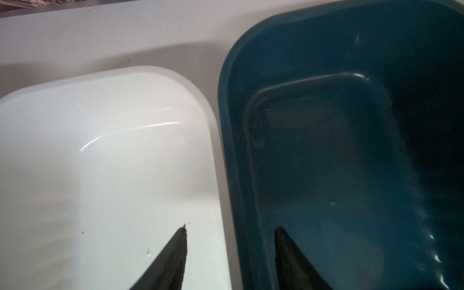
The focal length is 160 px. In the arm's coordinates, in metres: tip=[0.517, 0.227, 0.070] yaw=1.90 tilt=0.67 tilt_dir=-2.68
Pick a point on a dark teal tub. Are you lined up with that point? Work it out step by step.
Dark teal tub: at (342, 80)
Going straight down, the gripper lands at: (229, 235)
Error right in the image: about 0.100 m
Error up in the image: about 0.111 m
Image right, in the arm's axes = (cos(yaw), sin(yaw)) = (cos(1.90), sin(1.90)) = (-0.323, 0.946)
Image up, in the arm's axes = (-sin(yaw), cos(yaw)) = (-0.946, -0.323)
Move = error right * image right + error up * image up = 0.100 * (-0.323, 0.946) + 0.111 * (-0.946, -0.323) = (-0.137, 0.059) m
Goal = tip + move = (0.517, 0.227) + (-0.137, 0.059) = (0.380, 0.286) m
Distance to move = sqrt((-0.137)^2 + 0.059^2) = 0.149 m
Lined up (within 0.02 m)? 0.149 >= 0.02, so no
